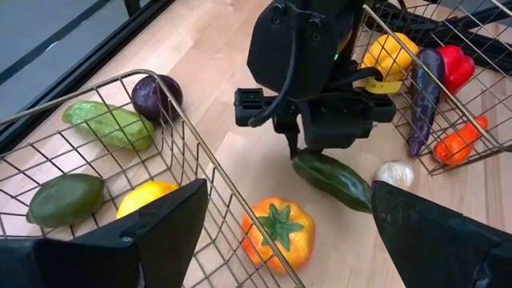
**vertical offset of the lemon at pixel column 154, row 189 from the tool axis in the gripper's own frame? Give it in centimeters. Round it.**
down by 7 cm

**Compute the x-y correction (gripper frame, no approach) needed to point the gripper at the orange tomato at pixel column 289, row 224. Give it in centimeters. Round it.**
right by 2 cm, down by 11 cm

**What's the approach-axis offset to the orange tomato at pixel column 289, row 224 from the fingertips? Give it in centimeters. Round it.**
13 cm

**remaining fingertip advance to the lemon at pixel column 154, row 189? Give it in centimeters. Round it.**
13 cm

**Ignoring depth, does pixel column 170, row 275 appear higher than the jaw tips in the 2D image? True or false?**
false

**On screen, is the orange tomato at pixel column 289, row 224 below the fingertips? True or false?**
true

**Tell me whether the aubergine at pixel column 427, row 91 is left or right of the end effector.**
right

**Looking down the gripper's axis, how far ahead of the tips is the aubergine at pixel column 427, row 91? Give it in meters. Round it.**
0.30 m

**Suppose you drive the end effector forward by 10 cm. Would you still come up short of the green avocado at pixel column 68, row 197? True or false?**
true

